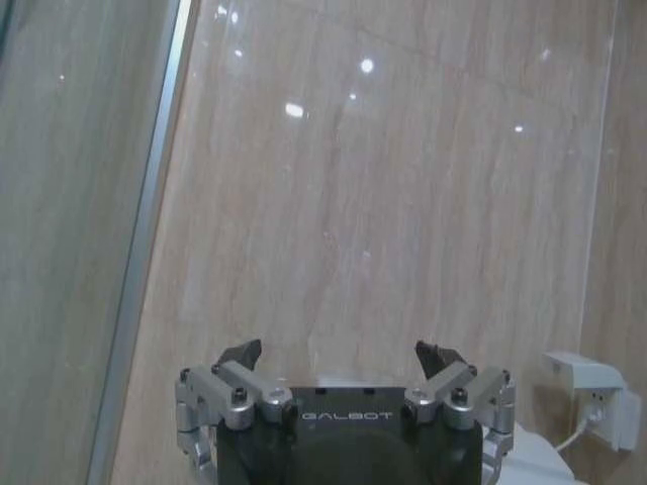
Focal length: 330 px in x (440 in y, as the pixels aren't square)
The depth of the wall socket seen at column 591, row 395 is 0.735 m.
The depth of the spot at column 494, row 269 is 0.815 m.
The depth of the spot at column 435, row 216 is 0.795 m.
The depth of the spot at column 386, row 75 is 0.807 m.
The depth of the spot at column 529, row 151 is 0.850 m.
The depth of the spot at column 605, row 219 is 0.832 m.
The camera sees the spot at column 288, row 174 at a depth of 0.746 m.
